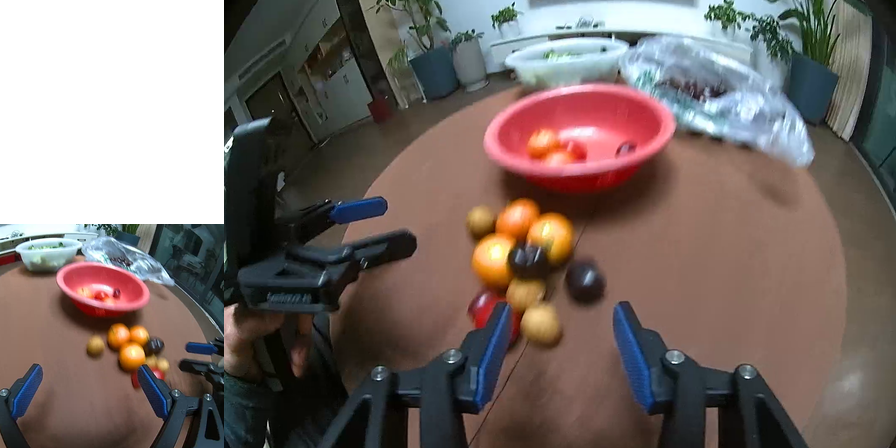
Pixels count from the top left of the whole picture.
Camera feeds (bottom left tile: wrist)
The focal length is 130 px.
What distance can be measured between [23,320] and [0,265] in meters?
2.061

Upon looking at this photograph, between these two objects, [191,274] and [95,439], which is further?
[191,274]

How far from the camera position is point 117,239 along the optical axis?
1.778 metres

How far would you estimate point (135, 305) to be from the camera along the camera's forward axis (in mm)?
214

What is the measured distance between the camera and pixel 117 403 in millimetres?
160

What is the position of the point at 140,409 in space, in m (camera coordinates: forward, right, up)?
(0.161, 0.045, -0.106)

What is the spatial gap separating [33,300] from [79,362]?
18.5cm

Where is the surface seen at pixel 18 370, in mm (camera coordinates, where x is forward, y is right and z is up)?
(143, -131, -53)

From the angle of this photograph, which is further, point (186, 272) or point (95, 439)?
point (186, 272)

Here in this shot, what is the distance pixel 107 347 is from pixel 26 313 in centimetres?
17.5

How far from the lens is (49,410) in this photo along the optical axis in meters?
0.127

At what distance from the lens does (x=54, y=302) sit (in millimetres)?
253

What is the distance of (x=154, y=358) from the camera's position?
0.200 meters

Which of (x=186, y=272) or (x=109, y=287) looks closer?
(x=109, y=287)

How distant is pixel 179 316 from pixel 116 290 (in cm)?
21.1

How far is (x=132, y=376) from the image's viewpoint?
0.622ft

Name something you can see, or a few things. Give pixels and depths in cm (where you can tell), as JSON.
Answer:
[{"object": "dark plum", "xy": [154, 346], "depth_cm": 18.6}, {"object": "round brown table", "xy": [10, 322], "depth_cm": 18.7}, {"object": "red bowl", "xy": [93, 310]}]

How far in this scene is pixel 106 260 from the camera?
0.339 meters
